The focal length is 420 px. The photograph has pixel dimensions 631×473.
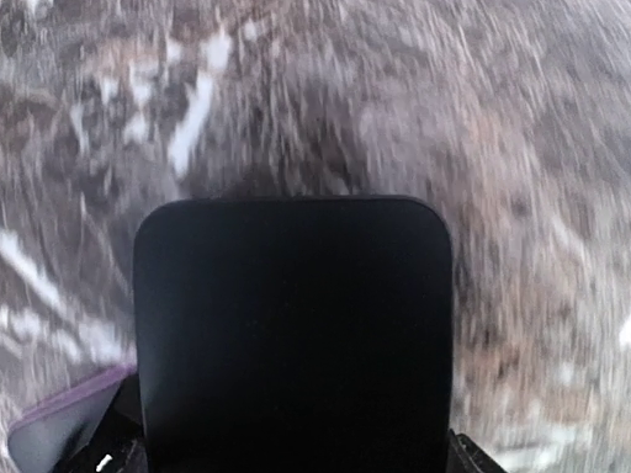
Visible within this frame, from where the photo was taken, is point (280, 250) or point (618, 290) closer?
point (280, 250)

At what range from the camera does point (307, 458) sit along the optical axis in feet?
0.28

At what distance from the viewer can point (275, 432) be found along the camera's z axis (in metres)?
0.08

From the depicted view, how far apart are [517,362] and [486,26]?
0.318 ft

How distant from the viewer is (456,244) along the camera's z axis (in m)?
0.11

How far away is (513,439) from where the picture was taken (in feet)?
0.35

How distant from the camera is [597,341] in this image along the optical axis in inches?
4.32

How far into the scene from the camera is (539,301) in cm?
10.8

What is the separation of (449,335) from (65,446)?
10.3 cm

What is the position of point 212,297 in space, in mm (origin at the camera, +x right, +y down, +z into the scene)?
(-21, 13, 86)

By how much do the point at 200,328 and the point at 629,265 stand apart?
12.8cm

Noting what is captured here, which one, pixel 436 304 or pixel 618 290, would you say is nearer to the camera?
pixel 436 304

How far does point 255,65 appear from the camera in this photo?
103mm

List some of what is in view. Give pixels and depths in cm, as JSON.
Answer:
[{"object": "black phone", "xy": [292, 350], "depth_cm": 8.6}]

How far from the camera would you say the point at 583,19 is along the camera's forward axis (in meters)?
0.11

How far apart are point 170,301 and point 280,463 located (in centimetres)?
4.3

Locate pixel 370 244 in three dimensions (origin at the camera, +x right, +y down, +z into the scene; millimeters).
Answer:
(11, 2, 88)
